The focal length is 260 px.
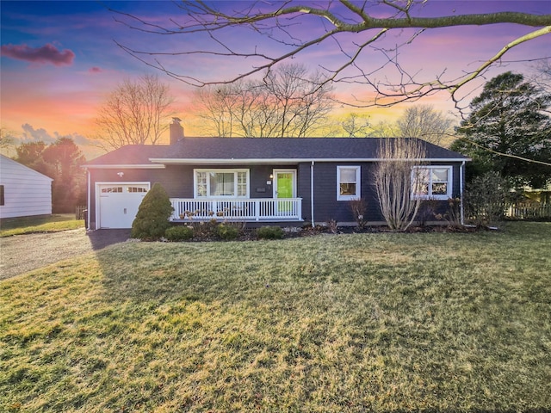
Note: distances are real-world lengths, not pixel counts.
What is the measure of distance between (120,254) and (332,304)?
5518 millimetres

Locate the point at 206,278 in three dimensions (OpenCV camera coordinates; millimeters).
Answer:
(-1309, 1358, 4934)

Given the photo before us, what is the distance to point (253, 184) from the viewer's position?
1205cm

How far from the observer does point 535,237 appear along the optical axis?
28.0 feet

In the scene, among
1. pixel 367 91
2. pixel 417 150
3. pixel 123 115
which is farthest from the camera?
pixel 123 115

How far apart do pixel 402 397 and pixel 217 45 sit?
3983mm

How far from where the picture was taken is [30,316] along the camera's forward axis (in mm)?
3633

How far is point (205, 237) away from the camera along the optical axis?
9.23 meters

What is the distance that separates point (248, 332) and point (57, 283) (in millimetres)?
3931

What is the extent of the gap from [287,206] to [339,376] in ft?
29.5

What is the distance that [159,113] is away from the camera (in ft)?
81.1

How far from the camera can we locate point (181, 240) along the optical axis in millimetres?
8961

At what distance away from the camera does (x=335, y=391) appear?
234 cm

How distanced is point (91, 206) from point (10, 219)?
8614 millimetres

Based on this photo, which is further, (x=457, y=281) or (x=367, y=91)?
(x=457, y=281)

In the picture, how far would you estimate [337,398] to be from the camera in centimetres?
226

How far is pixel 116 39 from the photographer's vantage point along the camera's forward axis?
2869 mm

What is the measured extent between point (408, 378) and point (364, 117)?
21.8m

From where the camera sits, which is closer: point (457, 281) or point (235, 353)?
point (235, 353)

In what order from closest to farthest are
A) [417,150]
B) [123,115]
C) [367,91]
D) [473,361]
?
[473,361], [367,91], [417,150], [123,115]

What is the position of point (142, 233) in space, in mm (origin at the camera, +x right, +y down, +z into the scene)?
(-4659, 950, 9148)

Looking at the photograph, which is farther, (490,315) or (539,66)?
(539,66)

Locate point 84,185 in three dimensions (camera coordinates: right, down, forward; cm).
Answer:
(-1682, -186, 2303)
